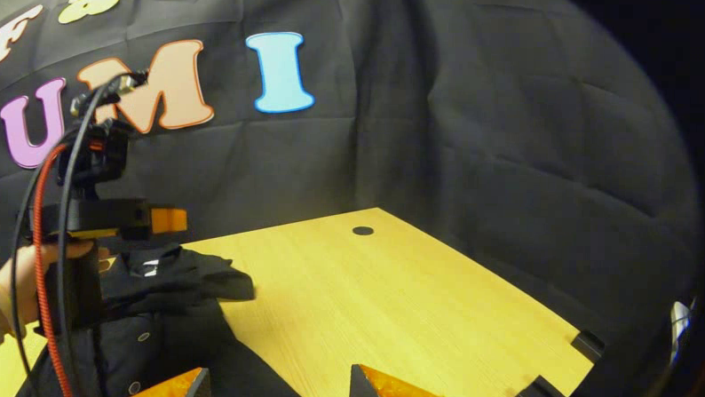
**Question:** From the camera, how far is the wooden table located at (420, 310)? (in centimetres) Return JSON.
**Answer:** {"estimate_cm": 40.7}

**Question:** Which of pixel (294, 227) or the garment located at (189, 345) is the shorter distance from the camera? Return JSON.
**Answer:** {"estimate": "garment located at (189, 345)"}

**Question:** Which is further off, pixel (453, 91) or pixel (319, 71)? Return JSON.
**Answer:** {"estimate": "pixel (453, 91)"}

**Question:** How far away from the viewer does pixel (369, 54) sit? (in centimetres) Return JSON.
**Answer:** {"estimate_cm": 82.6}

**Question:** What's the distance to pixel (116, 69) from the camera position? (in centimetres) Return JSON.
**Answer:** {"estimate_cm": 54.5}

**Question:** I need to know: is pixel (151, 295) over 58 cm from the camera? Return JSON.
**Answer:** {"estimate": false}

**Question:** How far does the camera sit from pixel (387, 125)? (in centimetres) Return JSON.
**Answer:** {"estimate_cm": 89.8}

